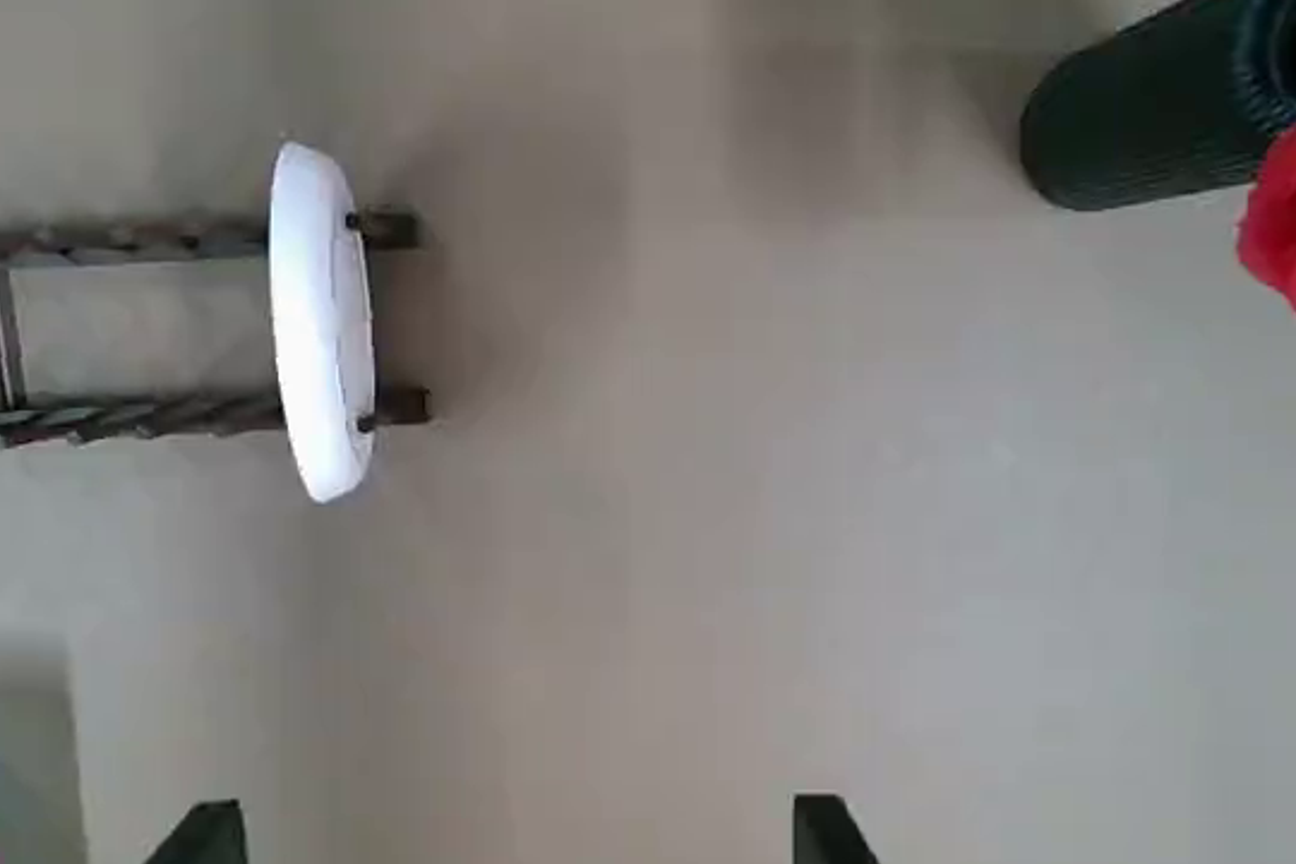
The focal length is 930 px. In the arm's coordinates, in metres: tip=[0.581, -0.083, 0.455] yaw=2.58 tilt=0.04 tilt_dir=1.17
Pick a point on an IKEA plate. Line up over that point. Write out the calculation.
IKEA plate: at (322, 356)
Spot straight below the gripper: (563, 450)
Gap right in the picture ≈ -0.104 m
Gap up in the picture ≈ 0.068 m
Picture right, in the arm's axes = (cos(yaw), sin(yaw)) = (cos(2.58), sin(2.58)) = (-0.846, 0.533)
Picture up, in the arm's axes = (-sin(yaw), cos(yaw)) = (-0.533, -0.846)
Move = gap right × picture right + gap up × picture up = -0.104 × (-0.846, 0.533) + 0.068 × (-0.533, -0.846) = (0.052, -0.113) m
Target = tip + move = (0.581, -0.083) + (0.052, -0.113) = (0.633, -0.196) m
Distance to move = √(0.052² + (-0.113)²) = 0.124 m
Already lined up (within 0.02 m)? 0.124 ≥ 0.02, so no
